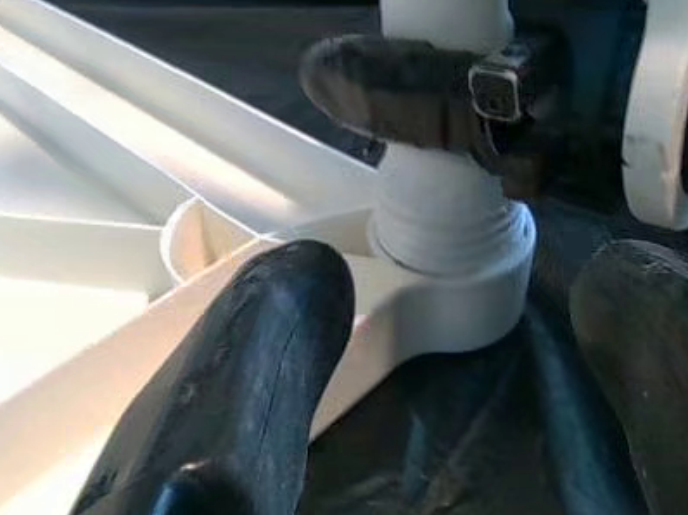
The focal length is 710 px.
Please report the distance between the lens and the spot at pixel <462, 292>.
0.206 m
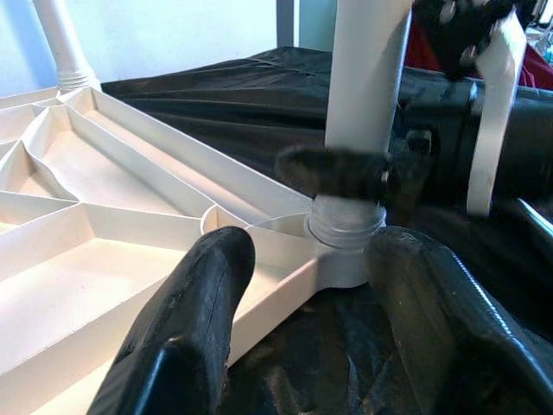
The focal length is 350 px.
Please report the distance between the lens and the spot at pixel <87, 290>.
0.212 m
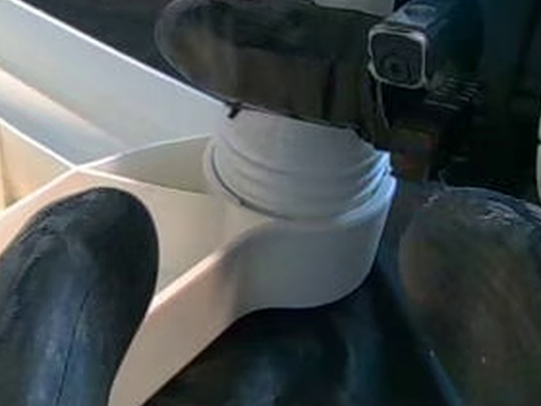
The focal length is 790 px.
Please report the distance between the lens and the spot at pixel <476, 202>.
0.090 m
